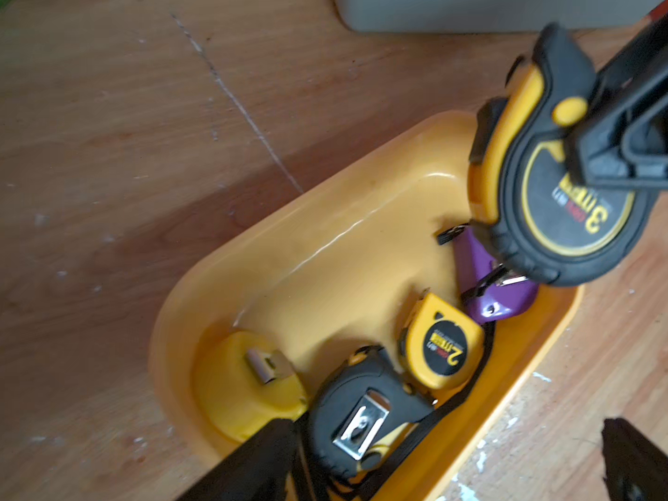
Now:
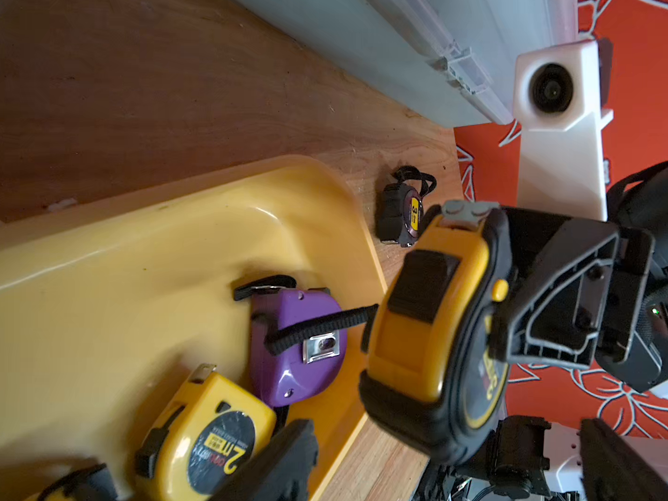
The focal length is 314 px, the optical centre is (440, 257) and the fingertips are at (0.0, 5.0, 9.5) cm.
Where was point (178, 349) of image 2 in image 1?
[411, 281]
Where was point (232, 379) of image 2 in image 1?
[444, 298]
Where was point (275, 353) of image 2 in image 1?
[476, 279]
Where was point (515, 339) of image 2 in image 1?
[608, 158]
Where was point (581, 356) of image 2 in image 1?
out of view
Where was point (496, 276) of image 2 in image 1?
[557, 98]
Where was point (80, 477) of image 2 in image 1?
[371, 348]
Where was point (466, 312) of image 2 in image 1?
[514, 140]
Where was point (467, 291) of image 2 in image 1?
[515, 122]
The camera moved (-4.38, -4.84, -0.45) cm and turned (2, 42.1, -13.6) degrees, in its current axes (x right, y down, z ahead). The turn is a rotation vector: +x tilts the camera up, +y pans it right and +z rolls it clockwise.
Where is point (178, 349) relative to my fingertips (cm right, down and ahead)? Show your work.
Match in image 1: (411, 281)
Lens distortion: small
Corrected for the turn = (411, 281) rotated by (-2, -42.1, 13.6) degrees = (90, 258)
Disparity in y = 258 − 349 = -91 px
Pixels from centre = 258 − 257 = 1 px
Depth = (focal length × move down − pixels from centre × move ahead) / disparity = (314 × (-4.84) − 1 × (-0.45)) / (-91) = (-1519.76 − (-0.45)) / (-91) = -1519.31 / (-91) = 16.7 cm
Right of the camera ≈ -14.0 cm
Down from the camera ≈ 4.6 cm
Offset = (right, down, depth) − fingertips = (-14.0, 4.6, 16.7) − (0.0, 5.0, 9.5) = (-14.0, -0.4, 7.2) cm
Between the fingers? no
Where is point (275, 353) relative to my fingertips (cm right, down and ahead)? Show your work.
Match in image 1: (476, 279)
Lens distortion: small
Corrected for the turn = (476, 279) rotated by (-2, -42.1, 13.6) degrees = (208, 274)
Disparity in y = 274 − 353 = -79 px
Pixels from centre = 274 − 257 = 17 px
Depth = (focal length × move down − pixels from centre × move ahead) / disparity = (314 × (-4.84) − 17 × (-0.45)) / (-79) = (-1519.76 − (-7.65)) / (-79) = -1512.11 / (-79) = 19.1 cm
Right of the camera ≈ -10.0 cm
Down from the camera ≈ 5.5 cm
Offset = (right, down, depth) − fingertips = (-10.0, 5.5, 19.1) − (0.0, 5.0, 9.5) = (-10.0, 0.5, 9.6) cm
Between the fingers? no
